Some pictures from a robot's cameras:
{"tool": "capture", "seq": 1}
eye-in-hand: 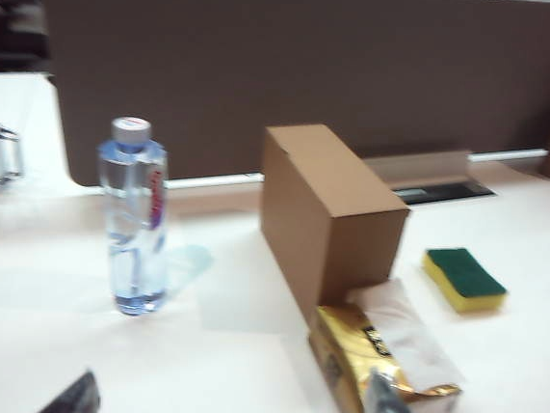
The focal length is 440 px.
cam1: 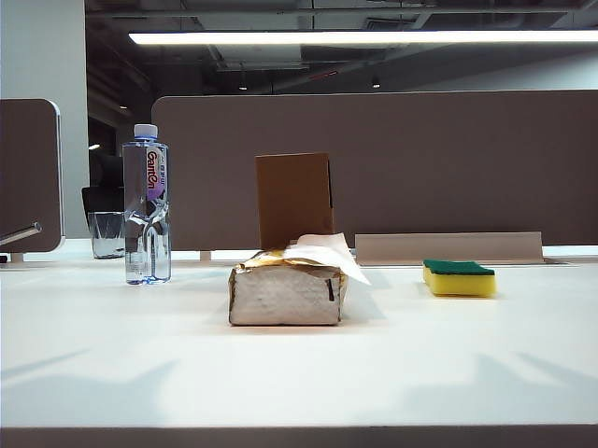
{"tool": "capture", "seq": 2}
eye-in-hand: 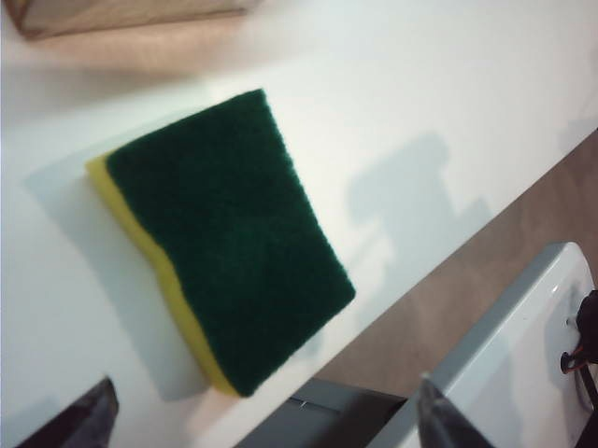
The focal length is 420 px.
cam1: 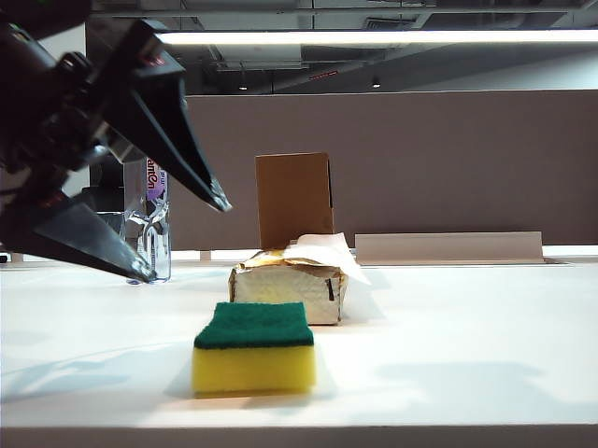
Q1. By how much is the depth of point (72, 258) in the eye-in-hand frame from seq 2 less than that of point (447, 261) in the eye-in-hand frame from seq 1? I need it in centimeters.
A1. 48.1

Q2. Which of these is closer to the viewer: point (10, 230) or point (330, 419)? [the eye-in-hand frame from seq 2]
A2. point (10, 230)

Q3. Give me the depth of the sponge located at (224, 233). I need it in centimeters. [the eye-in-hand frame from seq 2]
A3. 15.9

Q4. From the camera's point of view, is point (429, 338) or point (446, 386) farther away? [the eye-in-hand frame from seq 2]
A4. point (429, 338)

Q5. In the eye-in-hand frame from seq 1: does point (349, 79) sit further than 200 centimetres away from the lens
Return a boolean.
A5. false

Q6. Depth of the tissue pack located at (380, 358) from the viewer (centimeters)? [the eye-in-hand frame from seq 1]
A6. 42.6

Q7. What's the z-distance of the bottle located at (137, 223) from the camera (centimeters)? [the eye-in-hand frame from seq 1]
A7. 46.2

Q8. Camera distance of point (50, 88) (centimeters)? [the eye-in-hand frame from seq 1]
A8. 118.0

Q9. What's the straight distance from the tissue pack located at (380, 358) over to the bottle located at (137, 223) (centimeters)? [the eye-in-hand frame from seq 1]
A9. 28.3

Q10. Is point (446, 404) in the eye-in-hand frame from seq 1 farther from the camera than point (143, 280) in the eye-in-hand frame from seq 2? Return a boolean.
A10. true

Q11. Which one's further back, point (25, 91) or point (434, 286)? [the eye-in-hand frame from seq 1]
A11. point (25, 91)

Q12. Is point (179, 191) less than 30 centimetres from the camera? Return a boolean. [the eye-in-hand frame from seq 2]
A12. true

